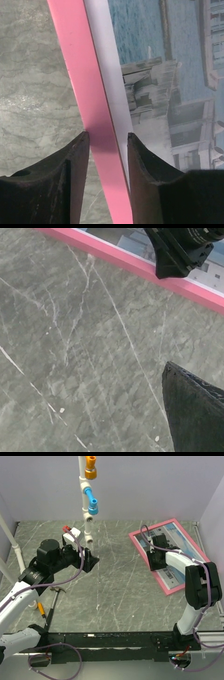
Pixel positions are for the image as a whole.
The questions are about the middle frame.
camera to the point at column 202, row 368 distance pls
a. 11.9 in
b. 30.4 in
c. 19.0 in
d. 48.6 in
c
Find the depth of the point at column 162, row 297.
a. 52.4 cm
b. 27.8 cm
a
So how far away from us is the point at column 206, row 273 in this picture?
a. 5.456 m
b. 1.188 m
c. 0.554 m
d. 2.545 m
c
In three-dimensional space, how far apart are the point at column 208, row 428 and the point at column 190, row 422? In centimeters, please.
1.7 cm
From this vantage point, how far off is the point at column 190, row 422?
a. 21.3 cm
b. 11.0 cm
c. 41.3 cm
b
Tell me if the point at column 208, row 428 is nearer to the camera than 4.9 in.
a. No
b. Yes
b
